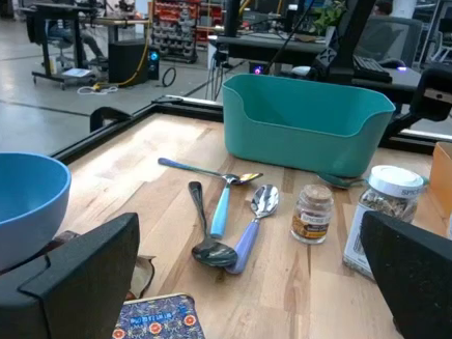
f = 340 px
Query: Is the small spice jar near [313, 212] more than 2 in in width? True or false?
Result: False
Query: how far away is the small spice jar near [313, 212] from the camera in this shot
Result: 0.357 m
